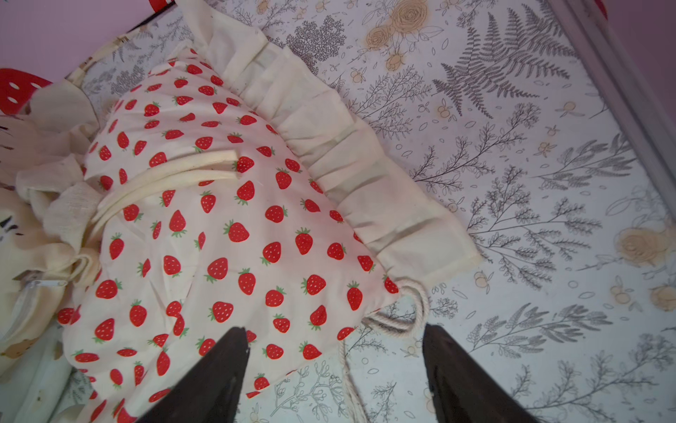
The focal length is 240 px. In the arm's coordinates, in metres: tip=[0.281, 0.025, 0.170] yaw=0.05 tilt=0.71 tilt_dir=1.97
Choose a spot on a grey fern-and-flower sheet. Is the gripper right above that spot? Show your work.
Grey fern-and-flower sheet: pixel (468, 84)
Spot straight below the gripper: (375, 297)
Gap right in the picture ≈ 0.100 m
Gap up in the picture ≈ 0.203 m
Picture right, in the arm's axes = (cos(yaw), sin(yaw)) = (cos(0.05), sin(0.05)) = (0.999, 0.050)
Picture up, in the arm's axes = (-sin(yaw), cos(yaw)) = (-0.050, 0.999)
Move = gap right × picture right + gap up × picture up = 0.100 × (0.999, 0.050) + 0.203 × (-0.050, 0.999) = (0.090, 0.208) m
New position = tip + move = (0.281, 0.025) + (0.090, 0.208) = (0.371, 0.233) m
Length of the move = √(0.090² + 0.208²) = 0.227 m
Lined up (within 0.02 m)? 0.227 ≥ 0.02, so no
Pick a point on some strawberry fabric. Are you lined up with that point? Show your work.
Strawberry fabric: pixel (221, 254)
Spot straight below the gripper: (375, 297)
Gap right in the picture ≈ -0.121 m
Gap up in the picture ≈ 0.035 m
Picture right, in the arm's axes = (cos(yaw), sin(yaw)) = (cos(0.05), sin(0.05)) = (0.999, 0.050)
Picture up, in the arm's axes = (-sin(yaw), cos(yaw)) = (-0.050, 0.999)
Move = gap right × picture right + gap up × picture up = -0.121 × (0.999, 0.050) + 0.035 × (-0.050, 0.999) = (-0.123, 0.029) m
New position = tip + move = (0.281, 0.025) + (-0.123, 0.029) = (0.158, 0.054) m
Length of the move = √((-0.123)² + 0.029²) = 0.126 m
Lined up (within 0.02 m)? 0.126 ≥ 0.02, so no
